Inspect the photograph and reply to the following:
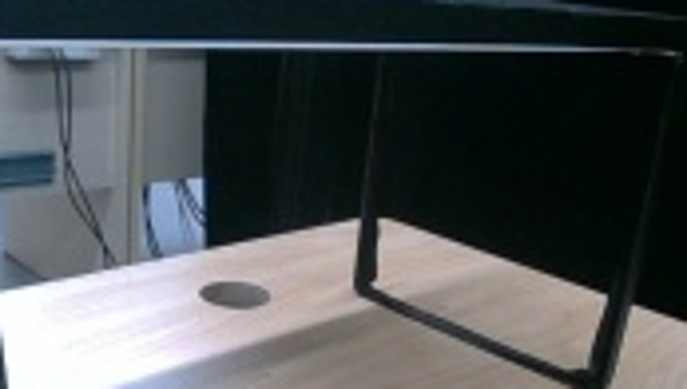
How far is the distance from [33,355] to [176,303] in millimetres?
148

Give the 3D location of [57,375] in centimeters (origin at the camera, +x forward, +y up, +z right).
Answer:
(56.7, -12.2, -19.2)

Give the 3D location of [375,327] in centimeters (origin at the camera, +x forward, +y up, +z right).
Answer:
(70.9, -11.1, 2.6)

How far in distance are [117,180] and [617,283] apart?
169.9 centimetres

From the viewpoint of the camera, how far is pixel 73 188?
6.790 feet

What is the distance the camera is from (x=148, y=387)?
563 mm

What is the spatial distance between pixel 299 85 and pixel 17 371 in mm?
1339

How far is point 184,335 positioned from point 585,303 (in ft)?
1.281

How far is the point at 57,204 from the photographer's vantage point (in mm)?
2352

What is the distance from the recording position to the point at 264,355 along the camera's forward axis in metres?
0.633

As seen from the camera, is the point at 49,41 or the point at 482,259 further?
the point at 482,259

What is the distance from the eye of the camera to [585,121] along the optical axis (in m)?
1.596

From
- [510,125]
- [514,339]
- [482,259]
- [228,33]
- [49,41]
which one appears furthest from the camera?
[510,125]

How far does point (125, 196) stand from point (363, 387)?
1.647 metres

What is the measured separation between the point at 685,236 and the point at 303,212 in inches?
31.78

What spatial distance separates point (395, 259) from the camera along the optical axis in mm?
891

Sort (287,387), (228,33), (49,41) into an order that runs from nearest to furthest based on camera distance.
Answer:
(49,41) < (228,33) < (287,387)

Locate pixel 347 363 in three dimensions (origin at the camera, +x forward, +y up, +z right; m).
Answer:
(0.632, -0.126, 0.003)

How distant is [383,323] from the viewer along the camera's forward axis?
71.7 centimetres

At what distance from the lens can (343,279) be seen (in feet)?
2.698

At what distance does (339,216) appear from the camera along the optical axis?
1984 millimetres

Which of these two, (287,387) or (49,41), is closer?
(49,41)

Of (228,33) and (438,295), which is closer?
(228,33)
